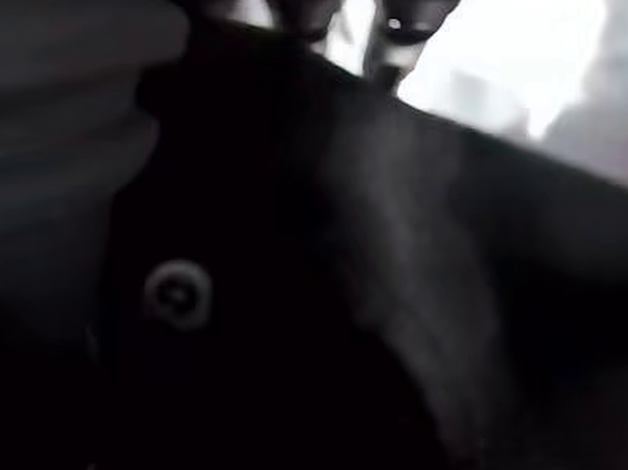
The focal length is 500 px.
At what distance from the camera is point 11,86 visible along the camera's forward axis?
0.157 feet

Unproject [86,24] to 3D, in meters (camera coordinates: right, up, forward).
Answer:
(-0.024, 0.022, 0.052)

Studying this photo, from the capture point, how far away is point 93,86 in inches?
2.19

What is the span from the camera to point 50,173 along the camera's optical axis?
55 millimetres

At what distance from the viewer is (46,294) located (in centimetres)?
6.0

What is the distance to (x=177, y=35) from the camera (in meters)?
0.064

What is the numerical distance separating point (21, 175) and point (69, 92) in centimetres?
1.1

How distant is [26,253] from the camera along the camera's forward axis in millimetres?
56

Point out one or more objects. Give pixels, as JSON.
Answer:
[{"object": "small pale button", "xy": [178, 292]}]

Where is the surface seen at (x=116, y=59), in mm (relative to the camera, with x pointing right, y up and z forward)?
(-22, 20, 56)

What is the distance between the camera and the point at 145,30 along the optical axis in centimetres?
5.9

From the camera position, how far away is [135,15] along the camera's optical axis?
0.058 meters
